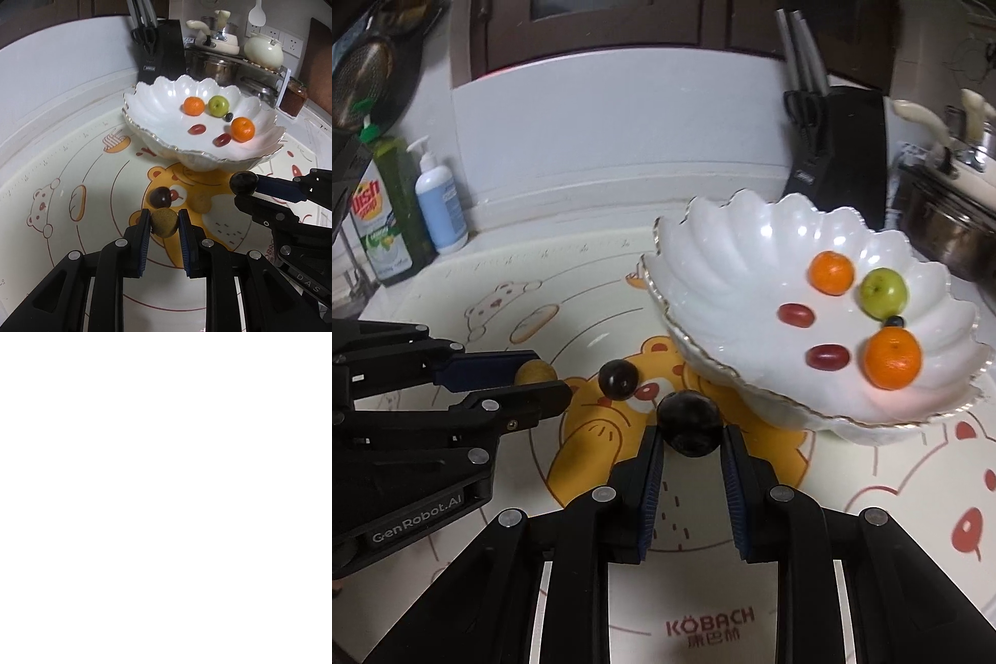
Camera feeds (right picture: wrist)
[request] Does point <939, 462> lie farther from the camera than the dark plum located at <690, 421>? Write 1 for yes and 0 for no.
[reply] 1
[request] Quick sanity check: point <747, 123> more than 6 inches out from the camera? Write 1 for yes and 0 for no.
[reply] 1
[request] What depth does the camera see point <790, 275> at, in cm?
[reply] 29.8 centimeters or so.
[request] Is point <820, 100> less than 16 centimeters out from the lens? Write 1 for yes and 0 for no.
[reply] 0
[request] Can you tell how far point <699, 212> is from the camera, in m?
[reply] The depth is 0.279 meters.
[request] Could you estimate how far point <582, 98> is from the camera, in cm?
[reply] The camera is 33.9 centimeters from point <582, 98>.
